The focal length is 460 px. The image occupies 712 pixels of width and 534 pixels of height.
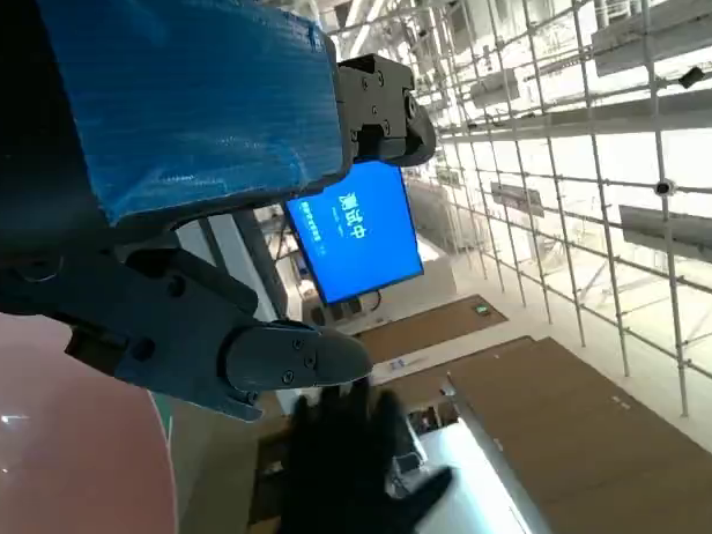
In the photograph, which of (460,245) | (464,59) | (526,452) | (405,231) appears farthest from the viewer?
(460,245)

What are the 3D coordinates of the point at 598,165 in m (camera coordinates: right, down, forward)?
(1.756, -0.734, 3.279)

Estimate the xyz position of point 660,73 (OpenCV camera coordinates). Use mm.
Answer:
(1732, -1101, 2566)

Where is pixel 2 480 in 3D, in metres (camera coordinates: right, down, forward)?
(-0.209, 0.126, 0.264)

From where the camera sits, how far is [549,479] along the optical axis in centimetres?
248.5

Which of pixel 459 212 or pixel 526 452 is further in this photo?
pixel 459 212

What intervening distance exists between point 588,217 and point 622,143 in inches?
26.75

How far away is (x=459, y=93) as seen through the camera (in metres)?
4.747

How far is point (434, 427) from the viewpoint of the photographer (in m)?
3.361

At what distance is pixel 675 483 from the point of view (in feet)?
7.401

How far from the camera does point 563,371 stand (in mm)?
3286

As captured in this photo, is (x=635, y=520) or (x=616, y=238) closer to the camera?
(x=635, y=520)

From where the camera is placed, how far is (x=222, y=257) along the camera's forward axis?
1.040 meters

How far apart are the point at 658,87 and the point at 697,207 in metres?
0.735

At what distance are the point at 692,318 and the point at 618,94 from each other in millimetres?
1540

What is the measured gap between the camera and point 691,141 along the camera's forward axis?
2534 mm

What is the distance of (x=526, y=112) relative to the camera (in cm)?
394.6

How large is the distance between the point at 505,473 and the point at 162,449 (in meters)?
2.814

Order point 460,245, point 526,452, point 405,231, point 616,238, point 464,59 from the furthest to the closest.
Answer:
point 460,245
point 464,59
point 616,238
point 526,452
point 405,231

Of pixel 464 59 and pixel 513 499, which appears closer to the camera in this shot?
pixel 513 499

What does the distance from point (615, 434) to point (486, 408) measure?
80.3cm

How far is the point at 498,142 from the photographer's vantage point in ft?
14.951

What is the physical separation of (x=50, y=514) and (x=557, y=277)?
14.991ft
